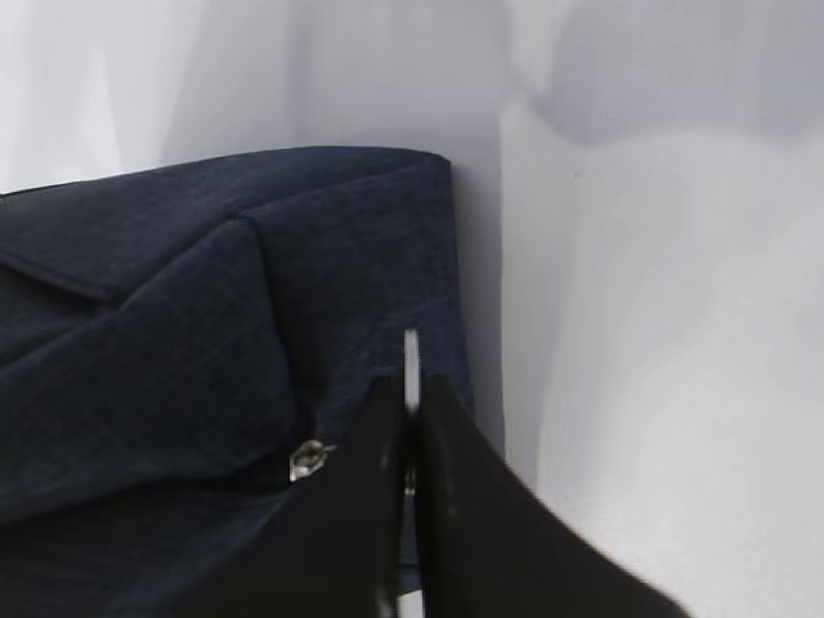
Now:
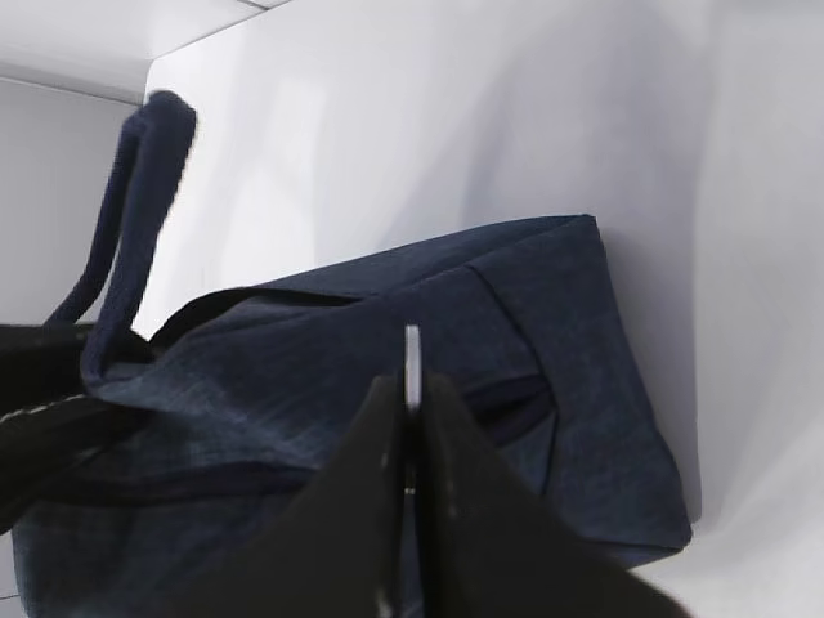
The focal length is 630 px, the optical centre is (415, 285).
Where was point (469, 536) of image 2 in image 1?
on the gripper
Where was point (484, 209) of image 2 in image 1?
[283, 108]
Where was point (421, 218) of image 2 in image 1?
[221, 128]
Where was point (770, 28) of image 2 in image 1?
out of view
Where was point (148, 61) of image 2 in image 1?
out of view
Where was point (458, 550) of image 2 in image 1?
on the gripper
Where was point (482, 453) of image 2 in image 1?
on the gripper
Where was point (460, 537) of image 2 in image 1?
on the gripper
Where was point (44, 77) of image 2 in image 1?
out of view
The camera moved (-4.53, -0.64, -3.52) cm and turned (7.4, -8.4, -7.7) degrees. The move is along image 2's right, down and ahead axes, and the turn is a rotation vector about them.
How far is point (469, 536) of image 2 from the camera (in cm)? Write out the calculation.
Match in image 1: it moves with the camera, so can't triangulate
Estimated depth ≈ 6.9 cm
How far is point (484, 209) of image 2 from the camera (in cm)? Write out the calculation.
Match in image 1: (283, 108)
Lens distortion: small
Without the rotation = (283, 108) rotated by (-7.4, 8.4, 7.7) degrees = (398, 186)
Parallax in x = 398 - 484 = -86 px
Pixels from centre = 398 - 415 = -17 px
Depth = (focal length × move right - pixels from centre × move ahead) / parallax = (630 × (-4.53) - (-17) × (-3.52)) / (-86) = (-2853.9 - 59.84) / (-86) = -2913.74 / (-86) = 33.9 cm
